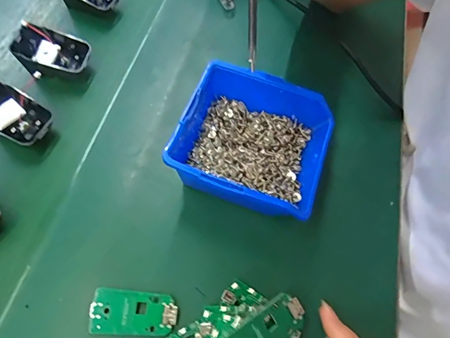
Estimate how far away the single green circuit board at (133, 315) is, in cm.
27.2
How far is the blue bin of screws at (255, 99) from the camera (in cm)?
31.5
